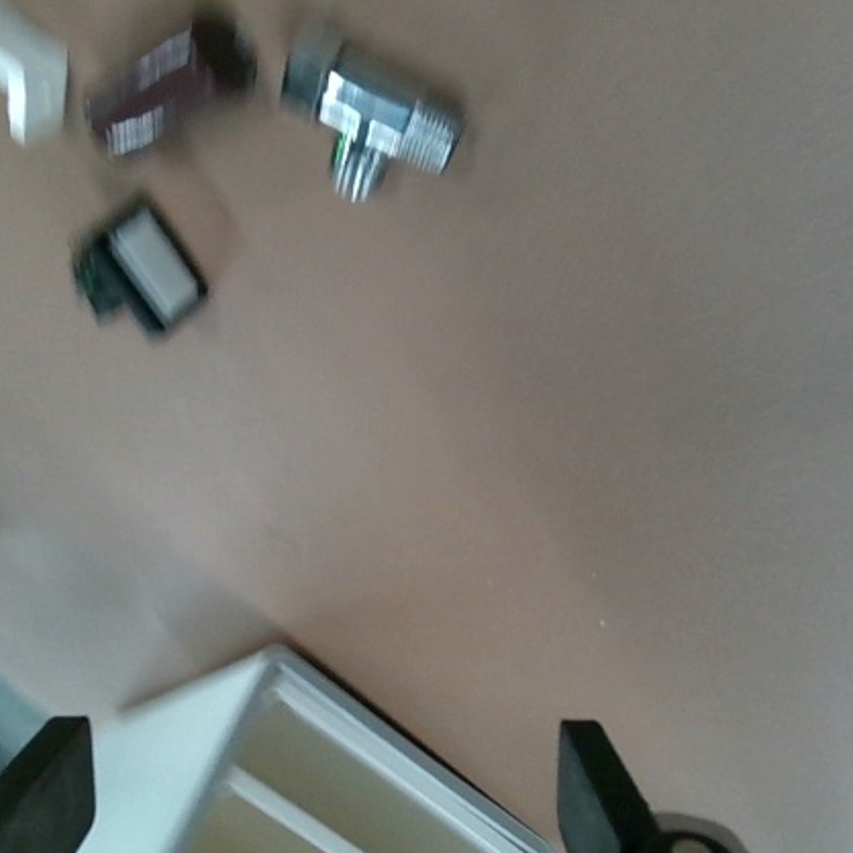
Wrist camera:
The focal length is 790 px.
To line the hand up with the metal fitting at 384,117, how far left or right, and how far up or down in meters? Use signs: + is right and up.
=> [0.013, 0.162]
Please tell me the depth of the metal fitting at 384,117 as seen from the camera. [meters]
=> 0.244
